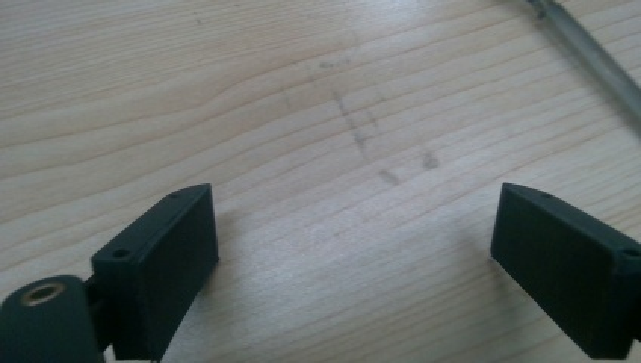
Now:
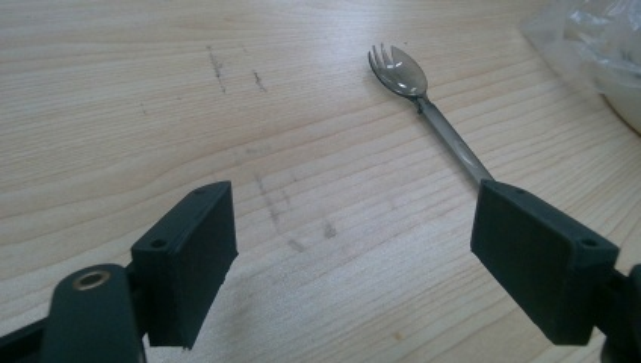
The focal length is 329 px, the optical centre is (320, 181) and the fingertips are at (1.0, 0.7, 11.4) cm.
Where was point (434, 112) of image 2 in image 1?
[562, 16]
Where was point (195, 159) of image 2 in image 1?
[260, 74]
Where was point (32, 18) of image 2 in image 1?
out of view
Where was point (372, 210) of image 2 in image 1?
[483, 138]
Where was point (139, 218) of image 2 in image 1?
[199, 141]
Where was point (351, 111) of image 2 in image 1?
[448, 17]
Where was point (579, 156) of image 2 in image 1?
out of view
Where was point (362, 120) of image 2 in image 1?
[463, 28]
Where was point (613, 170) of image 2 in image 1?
out of view
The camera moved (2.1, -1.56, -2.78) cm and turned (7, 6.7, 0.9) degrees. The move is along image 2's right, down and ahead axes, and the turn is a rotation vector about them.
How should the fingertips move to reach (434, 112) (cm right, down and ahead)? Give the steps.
Match in image 1: (562, 16)
Lens distortion: small
Corrected for the turn = (562, 16) rotated by (-7, -6.7, -0.9) degrees = (495, 70)
Shift in x = 495 - 434 = 61 px
Pixels from centre = 495 - 320 = 175 px
Depth = (focal length * move right - pixels from centre * move ahead) / shift = (329 * 2.1 - 175 * (-2.78)) / 61 = (690.9 - (-486.5)) / 61 = 1177.4 / 61 = 19.3 cm
Right of the camera = (x - centre x) * depth / focal length = (434 - 320) * 19.3 / 329 = 6.7 cm
Down from the camera = (y - centre y) * depth / focal length = (112 - 181) * 19.3 / 329 = -4.0 cm
From the fingertips = (right, down, depth) - fingertips = (6.7, -4.0, 19.3) - (1.0, 0.7, 11.4) = (5.7, -4.7, 7.9) cm
Between the fingers? no
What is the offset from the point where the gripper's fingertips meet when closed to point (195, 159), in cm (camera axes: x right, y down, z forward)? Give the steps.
Match in image 1: (260, 74)
Lens distortion: small
Corrected for the turn = (260, 74) rotated by (-7, -6.7, -0.9) degrees = (220, 116)
Shift in y = 116 - 159 = -43 px
Pixels from centre = 116 - 181 = -65 px
Depth = (focal length * move down - pixels from centre * move ahead) / shift = (329 * (-1.56) - (-65) * (-2.78)) / (-43) = (-513.24 - 180.7) / (-43) = -693.94 / (-43) = 16.1 cm
Right of the camera = (x - centre x) * depth / focal length = (195 - 320) * 16.1 / 329 = -6.1 cm
Down from the camera = (y - centre y) * depth / focal length = (159 - 181) * 16.1 / 329 = -1.1 cm
From the fingertips = (right, down, depth) - fingertips = (-6.1, -1.1, 16.1) - (1.0, 0.7, 11.4) = (-7.1, -1.8, 4.7) cm
Between the fingers? no
